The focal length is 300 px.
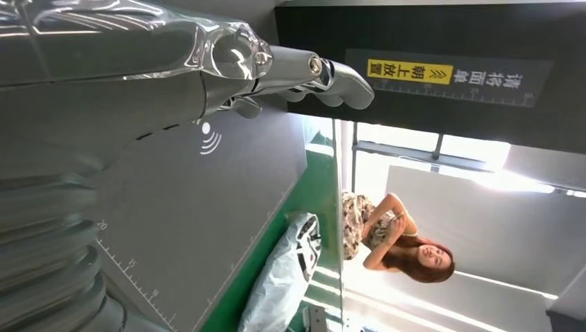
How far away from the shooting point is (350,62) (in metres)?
0.337

